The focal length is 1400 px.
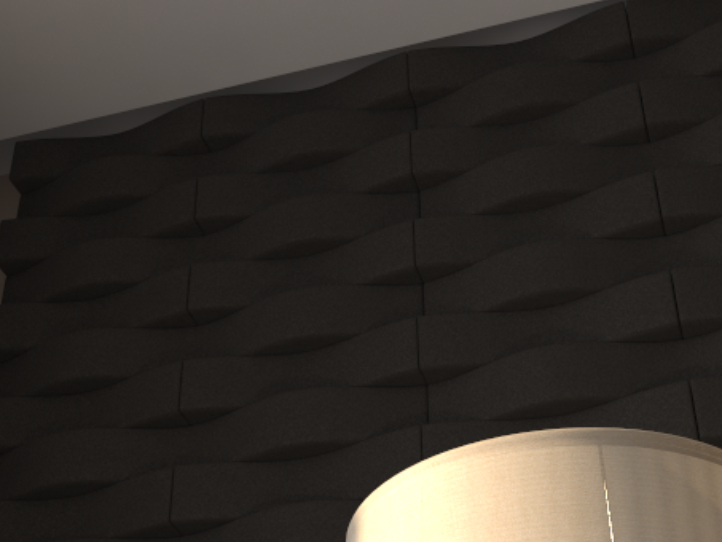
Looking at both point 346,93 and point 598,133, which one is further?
point 346,93

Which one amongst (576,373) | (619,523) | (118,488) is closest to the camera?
(619,523)

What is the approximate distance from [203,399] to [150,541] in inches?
9.5

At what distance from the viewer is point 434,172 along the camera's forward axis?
2.39 meters

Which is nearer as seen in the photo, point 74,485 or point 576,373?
point 576,373

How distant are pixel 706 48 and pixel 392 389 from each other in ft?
2.62

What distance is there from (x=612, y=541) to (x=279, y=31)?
1.59 meters

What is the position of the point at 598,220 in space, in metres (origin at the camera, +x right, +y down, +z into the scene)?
(0.38, -0.08, 2.24)

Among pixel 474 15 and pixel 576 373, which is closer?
pixel 576 373

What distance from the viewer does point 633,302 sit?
6.93 ft

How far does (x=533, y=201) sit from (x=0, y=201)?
112cm

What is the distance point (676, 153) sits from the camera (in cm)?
229

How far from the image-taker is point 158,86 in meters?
2.66

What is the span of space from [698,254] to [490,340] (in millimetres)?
349

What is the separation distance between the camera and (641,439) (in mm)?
1222

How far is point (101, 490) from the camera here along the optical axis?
88.0 inches

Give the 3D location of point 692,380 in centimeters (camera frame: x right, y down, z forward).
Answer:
(47, 16, 199)

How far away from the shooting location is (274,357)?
2.29m

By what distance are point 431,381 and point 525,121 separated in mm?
532

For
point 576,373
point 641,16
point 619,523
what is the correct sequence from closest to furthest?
point 619,523 → point 576,373 → point 641,16

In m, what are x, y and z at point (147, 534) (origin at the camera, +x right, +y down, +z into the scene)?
(-0.33, 0.41, 2.16)

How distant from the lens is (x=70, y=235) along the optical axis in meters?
2.60

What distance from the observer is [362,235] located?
7.79 feet
